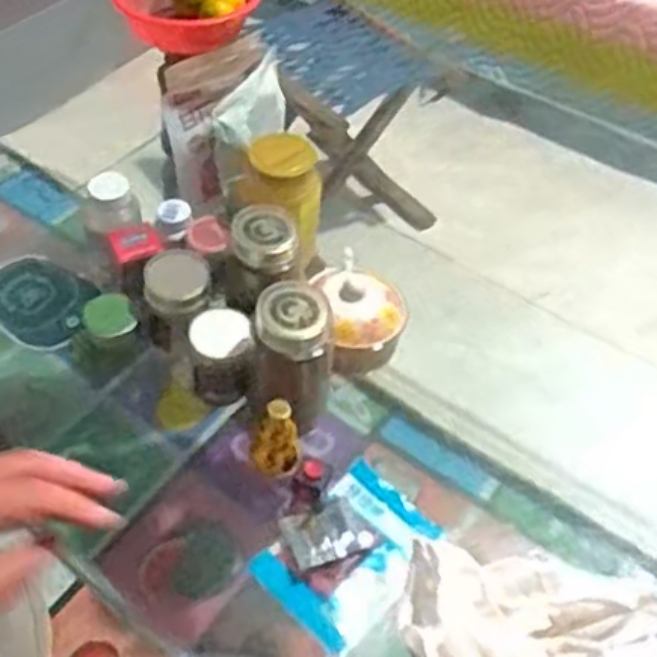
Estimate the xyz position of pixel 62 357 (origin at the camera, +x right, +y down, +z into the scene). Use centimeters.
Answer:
(-35.8, 3.8, 117.6)

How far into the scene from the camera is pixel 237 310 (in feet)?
2.888

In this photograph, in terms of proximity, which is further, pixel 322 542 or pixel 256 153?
pixel 256 153

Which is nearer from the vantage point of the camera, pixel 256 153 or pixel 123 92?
pixel 256 153

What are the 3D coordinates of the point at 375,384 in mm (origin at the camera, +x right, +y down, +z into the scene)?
(58, 69, 1197)

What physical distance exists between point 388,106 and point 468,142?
0.419 metres

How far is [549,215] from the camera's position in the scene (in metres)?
1.550

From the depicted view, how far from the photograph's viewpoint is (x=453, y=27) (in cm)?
155.4

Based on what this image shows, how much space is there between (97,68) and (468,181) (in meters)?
0.737

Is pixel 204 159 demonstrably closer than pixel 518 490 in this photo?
Yes

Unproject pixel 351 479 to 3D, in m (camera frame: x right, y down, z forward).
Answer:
(0.018, 0.137, 0.865)

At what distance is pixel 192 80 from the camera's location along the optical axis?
0.966 m

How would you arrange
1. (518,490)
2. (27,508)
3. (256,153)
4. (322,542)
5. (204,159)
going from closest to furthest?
(27,508), (322,542), (256,153), (204,159), (518,490)

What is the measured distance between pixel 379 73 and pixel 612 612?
83.5cm

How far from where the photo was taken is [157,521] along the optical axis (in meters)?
1.070

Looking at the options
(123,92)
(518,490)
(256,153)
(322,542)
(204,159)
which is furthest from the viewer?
(123,92)

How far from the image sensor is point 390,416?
1.191m

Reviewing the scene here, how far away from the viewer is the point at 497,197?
61.48 inches

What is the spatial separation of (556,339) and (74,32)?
1001 millimetres

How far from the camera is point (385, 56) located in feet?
4.037

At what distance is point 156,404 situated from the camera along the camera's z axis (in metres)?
1.158

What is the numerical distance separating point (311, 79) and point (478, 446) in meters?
0.527
